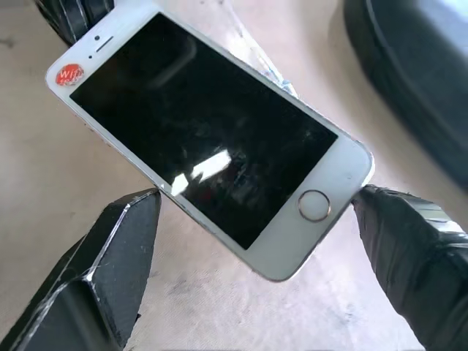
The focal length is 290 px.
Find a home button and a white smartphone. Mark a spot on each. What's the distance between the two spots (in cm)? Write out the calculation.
Home button: at (314, 206), depth ≈ 9.3 cm
White smartphone: at (254, 164), depth ≈ 9.8 cm
Difference across the image ≈ 2.3 cm
Depth difference = 9.8 - 9.3 = 0.5 cm
Total distance = √(difference across the image² + depth difference²) = √(2.3² + 0.5²) = 2.4 cm
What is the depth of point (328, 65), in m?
0.177
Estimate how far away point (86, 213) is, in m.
0.114
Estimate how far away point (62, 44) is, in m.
0.142
